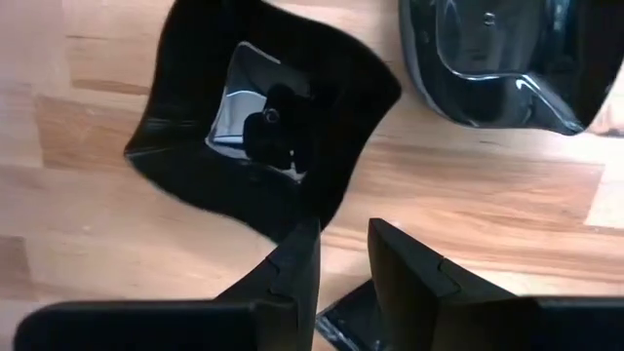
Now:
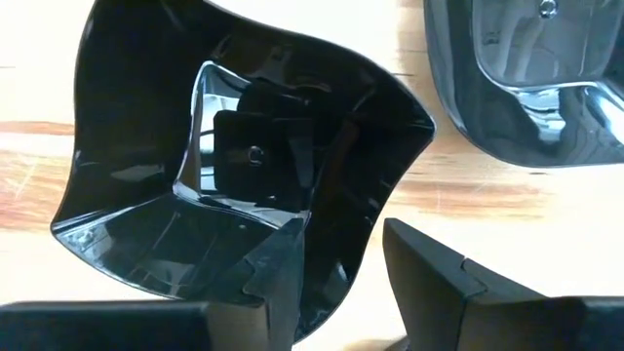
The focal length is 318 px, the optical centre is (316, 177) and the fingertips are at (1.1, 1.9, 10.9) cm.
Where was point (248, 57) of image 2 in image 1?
[272, 39]
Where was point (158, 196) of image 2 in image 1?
[194, 143]
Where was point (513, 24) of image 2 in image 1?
[464, 29]
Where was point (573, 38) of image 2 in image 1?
[506, 42]
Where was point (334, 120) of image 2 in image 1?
[333, 89]
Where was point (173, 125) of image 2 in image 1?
[213, 87]
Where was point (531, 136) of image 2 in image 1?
[474, 109]
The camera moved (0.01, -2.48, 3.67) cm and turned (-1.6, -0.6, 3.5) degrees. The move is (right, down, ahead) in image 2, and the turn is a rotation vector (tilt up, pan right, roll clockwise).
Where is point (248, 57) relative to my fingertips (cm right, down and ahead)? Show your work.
Match in image 1: (272, 39)
Lens distortion: small
Without the rotation = (272, 39) rotated by (1.6, 0.6, -3.5) degrees = (266, 31)
Parallax in y = 31 - 57 = -26 px
Pixels from centre = 31 - 177 = -146 px
Depth = (focal length * move down - pixels from centre * move ahead) / parallax = (318 * (-2.48) - (-146) * 3.67) / (-26) = (-788.64 - (-535.82)) / (-26) = -252.82 / (-26) = 9.7 cm
Right of the camera = (x - centre x) * depth / focal length = (248 - 316) * 9.7 / 318 = -2.1 cm
Down from the camera = (y - centre y) * depth / focal length = (57 - 177) * 9.7 / 318 = -3.7 cm
From the fingertips = (right, down, depth) - fingertips = (-2.1, -3.7, 9.7) - (1.1, 1.9, 10.9) = (-3.2, -5.6, -1.2) cm
Is that point where the fingertips would close? no
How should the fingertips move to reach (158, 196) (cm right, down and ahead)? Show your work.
Match in image 1: (194, 143)
Lens distortion: small
Without the rotation = (194, 143) rotated by (1.6, 0.6, -3.5) degrees = (195, 142)
Parallax in y = 142 - 196 = -54 px
Pixels from centre = 142 - 177 = -35 px
Depth = (focal length * move down - pixels from centre * move ahead) / parallax = (318 * (-2.48) - (-35) * 3.67) / (-54) = (-788.64 - (-128.45)) / (-54) = -660.19 / (-54) = 12.2 cm
Right of the camera = (x - centre x) * depth / focal length = (158 - 316) * 12.2 / 318 = -6.1 cm
Down from the camera = (y - centre y) * depth / focal length = (196 - 177) * 12.2 / 318 = 0.7 cm
From the fingertips = (right, down, depth) - fingertips = (-6.1, 0.7, 12.2) - (1.1, 1.9, 10.9) = (-7.2, -1.2, 1.3) cm
Is that point where the fingertips would close? no
